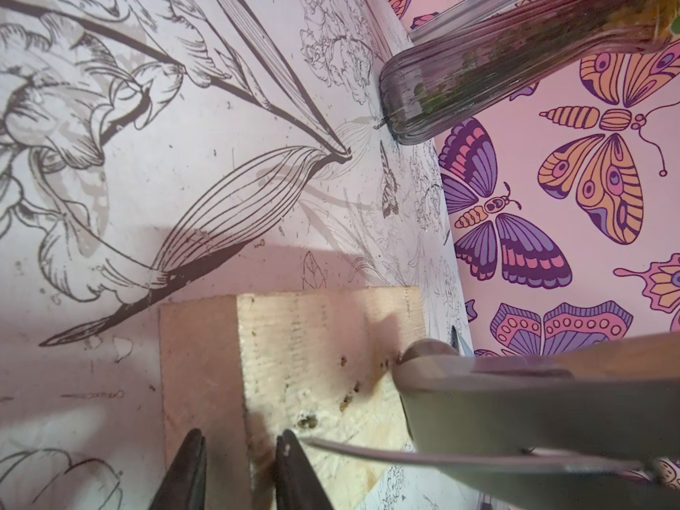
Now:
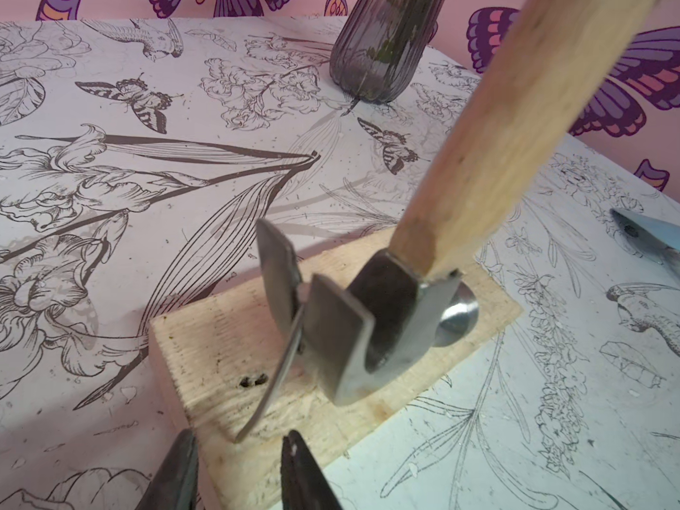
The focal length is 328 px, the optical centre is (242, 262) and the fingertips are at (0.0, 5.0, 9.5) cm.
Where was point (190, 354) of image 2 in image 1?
[266, 366]
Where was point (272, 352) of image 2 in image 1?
[326, 390]
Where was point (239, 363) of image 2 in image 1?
[301, 395]
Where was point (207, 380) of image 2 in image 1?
[275, 410]
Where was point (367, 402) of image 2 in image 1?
[367, 469]
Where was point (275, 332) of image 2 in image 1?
[332, 367]
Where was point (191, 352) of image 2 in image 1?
[267, 363]
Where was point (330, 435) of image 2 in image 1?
[343, 500]
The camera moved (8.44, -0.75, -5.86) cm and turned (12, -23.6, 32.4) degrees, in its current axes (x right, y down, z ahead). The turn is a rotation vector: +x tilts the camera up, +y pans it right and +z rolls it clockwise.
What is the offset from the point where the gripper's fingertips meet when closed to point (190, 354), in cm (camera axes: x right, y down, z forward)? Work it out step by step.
Same point in image 1: (266, 366)
Lens distortion: small
With the camera's turn undone = (266, 366) rotated by (-12, 23.6, -32.4) degrees = (511, 389)
Shift in x = 511 − 190 = 321 px
Pixels from centre = 511 − 242 = 269 px
Depth = (focal length × move right − pixels from centre × move ahead) / shift = (328 × 8.44 − 269 × (-5.86)) / 321 = (2768.32 − (-1576.34)) / 321 = 4344.66 / 321 = 13.5 cm
Right of the camera ≈ -2.2 cm
Down from the camera ≈ 3.6 cm
Offset = (right, down, depth) − fingertips = (-2.2, 3.6, 13.5) − (0.0, 5.0, 9.5) = (-2.2, -1.4, 4.0) cm
Is that point where the fingertips would close? no
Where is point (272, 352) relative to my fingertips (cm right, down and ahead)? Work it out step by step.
Same point in image 1: (326, 390)
Lens distortion: small
With the camera's turn undone = (326, 390) rotated by (-12, 23.6, -32.4) degrees = (625, 384)
Shift in x = 625 − 272 = 353 px
Pixels from centre = 625 − 242 = 383 px
Depth = (focal length × move right − pixels from centre × move ahead) / shift = (328 × 8.44 − 383 × (-5.86)) / 353 = (2768.32 − (-2244.38)) / 353 = 5012.7 / 353 = 14.2 cm
Right of the camera ≈ 1.3 cm
Down from the camera ≈ 3.6 cm
Offset = (right, down, depth) − fingertips = (1.3, 3.6, 14.2) − (0.0, 5.0, 9.5) = (1.3, -1.4, 4.7) cm
Is that point where the fingertips would close? no
